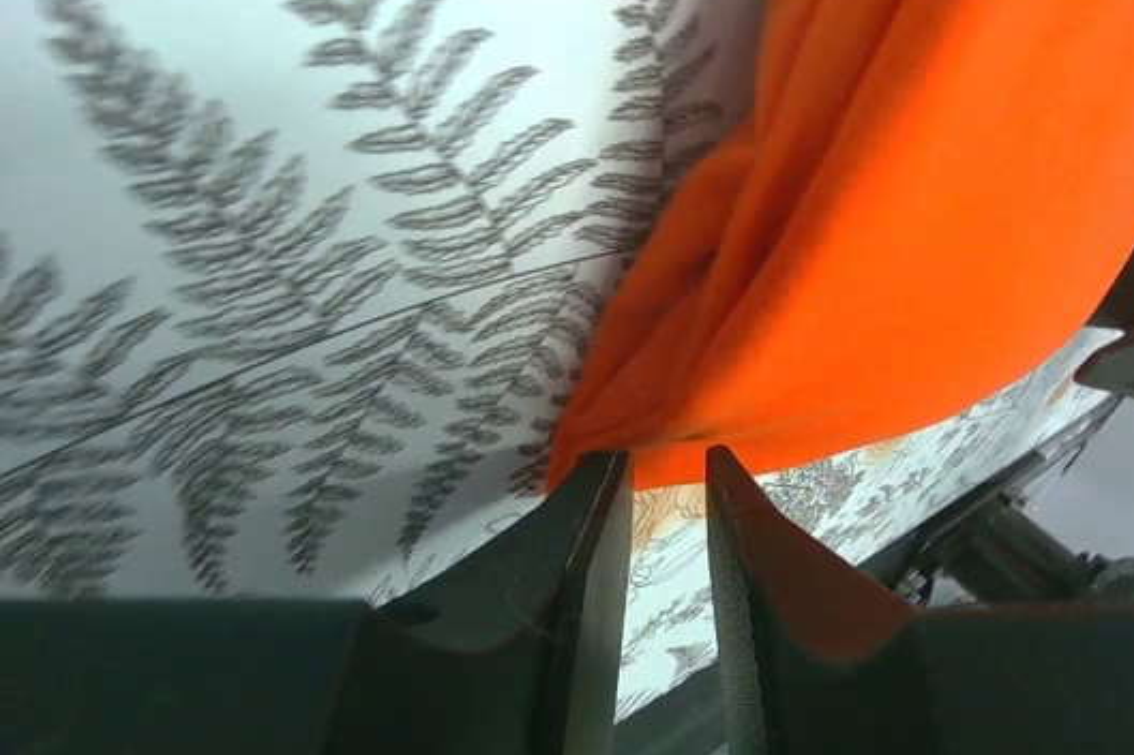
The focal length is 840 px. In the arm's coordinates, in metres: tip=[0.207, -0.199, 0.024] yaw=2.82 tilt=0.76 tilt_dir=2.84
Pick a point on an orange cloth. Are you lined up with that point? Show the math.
Orange cloth: pixel (1021, 24)
Going straight down, the gripper lands at: (661, 456)
Offset right in the picture ~ 0.043 m
Offset up in the picture ~ 0.073 m
Picture right, in the arm's axes = (cos(yaw), sin(yaw)) = (cos(2.82), sin(2.82)) = (-0.949, 0.316)
Picture up, in the arm's axes = (-sin(yaw), cos(yaw)) = (-0.316, -0.949)
Move = offset right * picture right + offset up * picture up = 0.043 * (-0.949, 0.316) + 0.073 * (-0.316, -0.949) = (-0.064, -0.056) m
Goal = tip + move = (0.207, -0.199) + (-0.064, -0.056) = (0.143, -0.255) m
Length of the move = sqrt((-0.064)**2 + (-0.056)**2) = 0.085 m
Lined up (within 0.02 m)? 0.085 >= 0.02, so no
